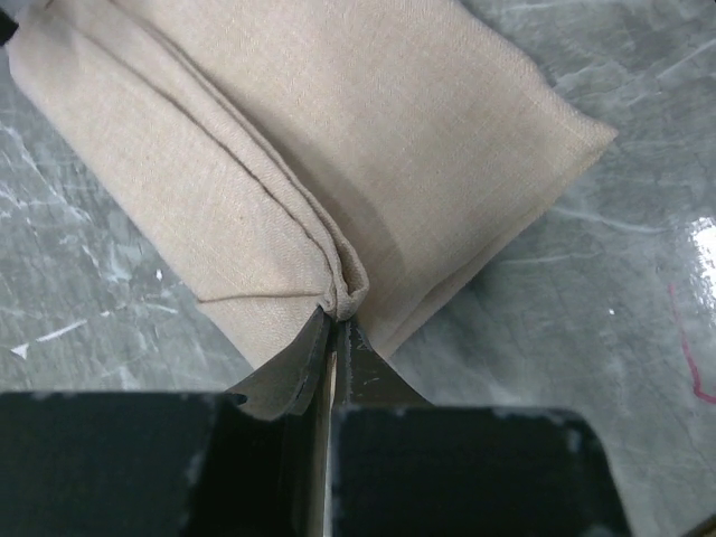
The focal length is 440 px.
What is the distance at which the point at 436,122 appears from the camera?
5.99 inches

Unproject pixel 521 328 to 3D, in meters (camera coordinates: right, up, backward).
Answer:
(0.060, -0.021, -0.159)

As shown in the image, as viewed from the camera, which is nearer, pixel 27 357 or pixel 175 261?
pixel 175 261

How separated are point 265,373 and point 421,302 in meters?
0.09

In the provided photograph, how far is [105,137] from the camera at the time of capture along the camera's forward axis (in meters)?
0.21

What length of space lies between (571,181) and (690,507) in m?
0.11

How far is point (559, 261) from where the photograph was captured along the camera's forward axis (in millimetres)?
151

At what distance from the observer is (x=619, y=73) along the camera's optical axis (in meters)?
0.14

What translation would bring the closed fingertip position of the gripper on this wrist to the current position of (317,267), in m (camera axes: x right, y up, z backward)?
(-0.009, 0.019, -0.013)

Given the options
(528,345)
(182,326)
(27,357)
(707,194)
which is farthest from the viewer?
(27,357)

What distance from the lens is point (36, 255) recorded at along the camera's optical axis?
0.962ft

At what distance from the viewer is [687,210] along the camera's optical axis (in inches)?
5.25

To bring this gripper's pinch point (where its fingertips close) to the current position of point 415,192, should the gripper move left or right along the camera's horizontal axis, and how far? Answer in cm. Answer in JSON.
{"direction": "right", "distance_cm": 2.7}

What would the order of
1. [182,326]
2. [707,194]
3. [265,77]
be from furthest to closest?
[182,326]
[265,77]
[707,194]

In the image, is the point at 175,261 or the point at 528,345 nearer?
the point at 528,345

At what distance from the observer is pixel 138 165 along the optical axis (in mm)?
203

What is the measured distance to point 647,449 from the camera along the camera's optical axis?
0.474 ft

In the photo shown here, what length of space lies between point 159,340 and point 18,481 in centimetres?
23.4

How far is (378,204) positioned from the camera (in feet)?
0.53

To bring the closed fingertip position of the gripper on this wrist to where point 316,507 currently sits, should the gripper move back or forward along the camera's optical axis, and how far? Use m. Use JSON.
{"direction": "back", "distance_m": 0.067}

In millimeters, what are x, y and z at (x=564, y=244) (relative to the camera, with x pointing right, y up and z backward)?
(71, 9, -150)

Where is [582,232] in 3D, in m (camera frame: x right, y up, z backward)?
(0.076, 0.013, -0.147)

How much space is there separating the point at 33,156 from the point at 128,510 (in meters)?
0.34

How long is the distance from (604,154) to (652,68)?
0.03 metres

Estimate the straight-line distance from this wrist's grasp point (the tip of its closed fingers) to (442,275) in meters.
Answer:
0.04

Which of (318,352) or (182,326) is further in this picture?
(182,326)

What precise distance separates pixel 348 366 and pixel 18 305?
32.2cm
